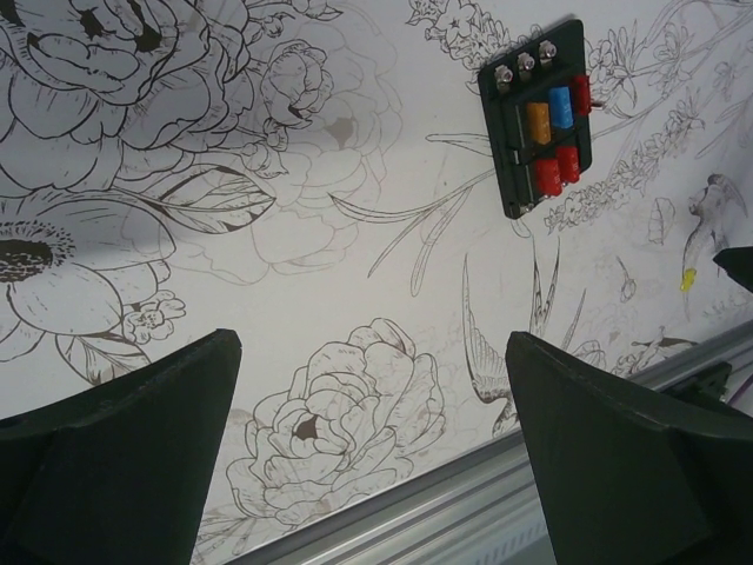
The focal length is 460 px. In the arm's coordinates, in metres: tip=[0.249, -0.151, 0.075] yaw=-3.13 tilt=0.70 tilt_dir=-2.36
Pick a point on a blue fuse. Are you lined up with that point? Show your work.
Blue fuse: pixel (560, 108)
Where the gripper would land if lowered straight down: (280, 269)
Gap right in the picture ≈ 0.135 m
Gap up in the picture ≈ 0.065 m
Picture right, in the arm's axes = (cos(yaw), sin(yaw)) = (cos(-3.13), sin(-3.13)) = (-1.000, -0.012)
Picture up, in the arm's axes = (-sin(yaw), cos(yaw)) = (0.012, -1.000)
Move = gap right · picture right + gap up · picture up = 0.135 · (-1.000, -0.012) + 0.065 · (0.012, -1.000) = (-0.134, -0.067) m
Goal = tip + move = (0.249, -0.151) + (-0.134, -0.067) = (0.115, -0.218) m
Length of the move = √((-0.134)² + (-0.067)²) = 0.150 m
Lined up (within 0.02 m)? 0.150 ≥ 0.02, so no
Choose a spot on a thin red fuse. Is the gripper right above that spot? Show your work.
Thin red fuse: pixel (547, 170)
Where the gripper would land if lowered straight down: (280, 269)
Gap right in the picture ≈ 0.131 m
Gap up in the picture ≈ 0.036 m
Picture right, in the arm's axes = (cos(yaw), sin(yaw)) = (cos(-3.13), sin(-3.13)) = (-1.000, -0.012)
Picture up, in the arm's axes = (-sin(yaw), cos(yaw)) = (0.012, -1.000)
Move = gap right · picture right + gap up · picture up = 0.131 · (-1.000, -0.012) + 0.036 · (0.012, -1.000) = (-0.131, -0.038) m
Goal = tip + move = (0.249, -0.151) + (-0.131, -0.038) = (0.118, -0.189) m
Length of the move = √((-0.131)² + (-0.038)²) = 0.136 m
Lined up (within 0.02 m)? 0.136 ≥ 0.02, so no
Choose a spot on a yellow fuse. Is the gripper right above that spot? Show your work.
Yellow fuse: pixel (537, 108)
Where the gripper would land if lowered straight down: (280, 269)
Gap right in the picture ≈ 0.119 m
Gap up in the picture ≈ 0.066 m
Picture right, in the arm's axes = (cos(yaw), sin(yaw)) = (cos(-3.13), sin(-3.13)) = (-1.000, -0.012)
Picture up, in the arm's axes = (-sin(yaw), cos(yaw)) = (0.012, -1.000)
Move = gap right · picture right + gap up · picture up = 0.119 · (-1.000, -0.012) + 0.066 · (0.012, -1.000) = (-0.118, -0.067) m
Goal = tip + move = (0.249, -0.151) + (-0.118, -0.067) = (0.131, -0.218) m
Length of the move = √((-0.118)² + (-0.067)²) = 0.136 m
Lined up (within 0.02 m)? 0.136 ≥ 0.02, so no
